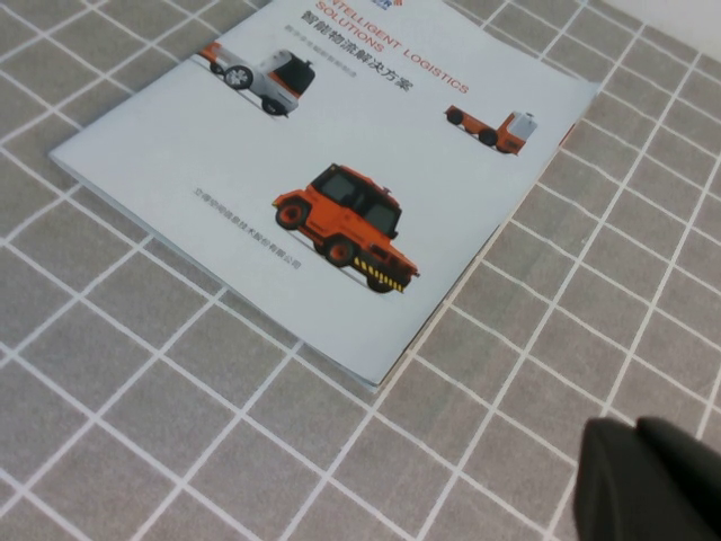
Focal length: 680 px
The estimated distance from the surface at 38,473 to the surface at 533,159 is 33.0 centimeters.
The camera sees the surface at 635,331 at a depth of 38.4 centimeters.
Comparing the surface at 533,159 and the surface at 38,473, the more distant object is the surface at 533,159.
The estimated depth of the surface at 33,404 from the camera is 29.5 centimeters.
Straight-line distance, the surface at 49,354 to the surface at 55,195: 9.0 centimeters.
Straight-line distance, the surface at 33,404 to the surface at 635,331: 30.8 centimeters.
